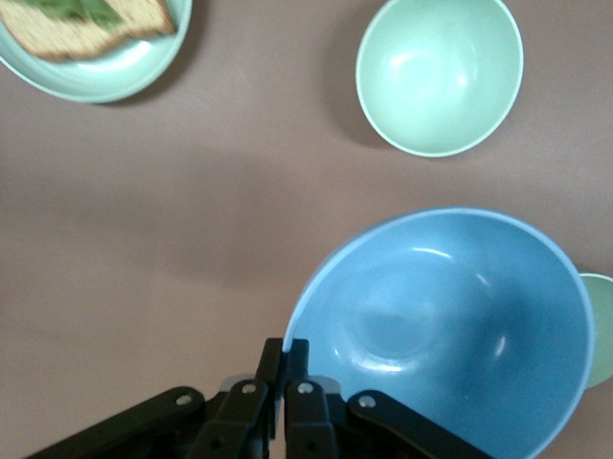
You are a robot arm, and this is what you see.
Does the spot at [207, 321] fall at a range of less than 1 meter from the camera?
Yes
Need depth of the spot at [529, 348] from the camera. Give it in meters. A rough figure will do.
0.17 meters or so.
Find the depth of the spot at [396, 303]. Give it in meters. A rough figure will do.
Estimated at 0.19 meters.
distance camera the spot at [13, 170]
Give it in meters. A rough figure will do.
The spot at [13, 170] sits about 0.38 meters away.
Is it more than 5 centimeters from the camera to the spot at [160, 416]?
Yes
